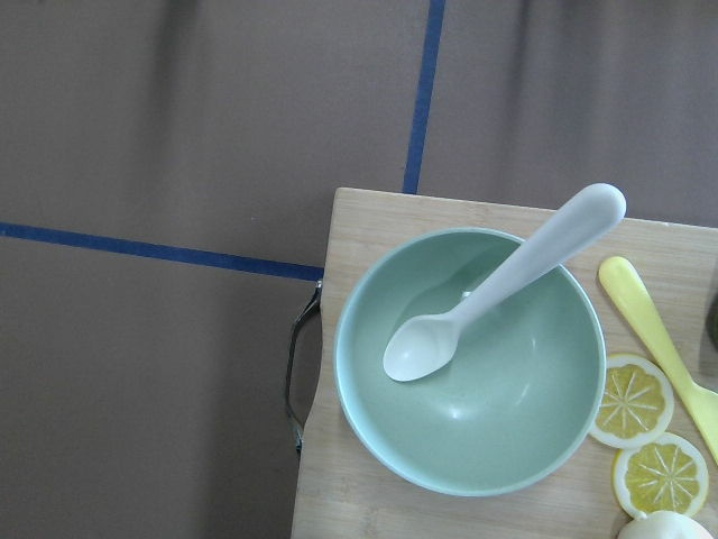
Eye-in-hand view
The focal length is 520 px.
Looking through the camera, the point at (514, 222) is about thirty-three centimetres away.
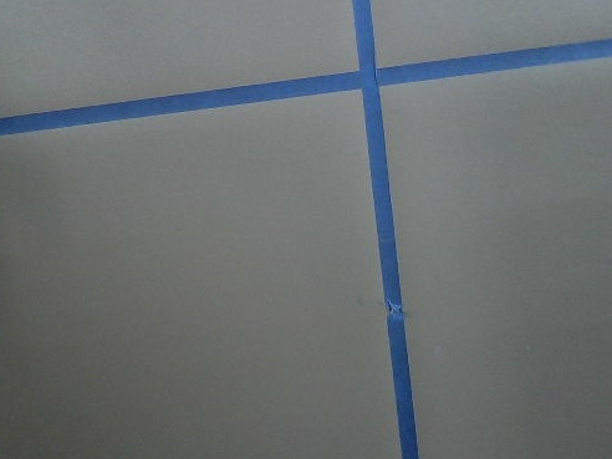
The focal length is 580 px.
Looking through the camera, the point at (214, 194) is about thirty-four centimetres away.
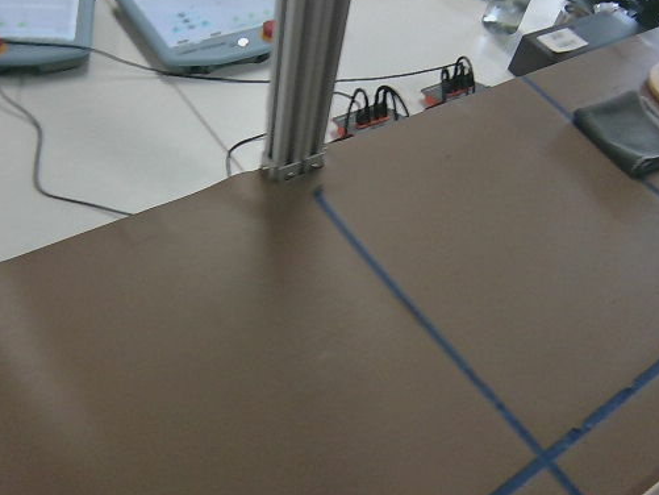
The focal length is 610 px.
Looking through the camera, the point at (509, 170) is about seventy-five centimetres away.
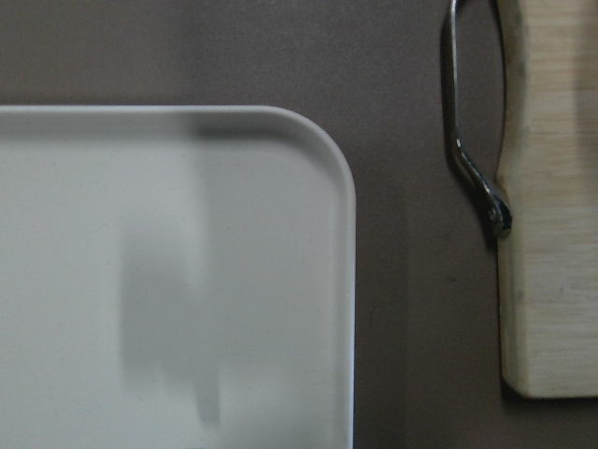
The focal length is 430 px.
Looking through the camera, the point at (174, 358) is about seventeen centimetres away.
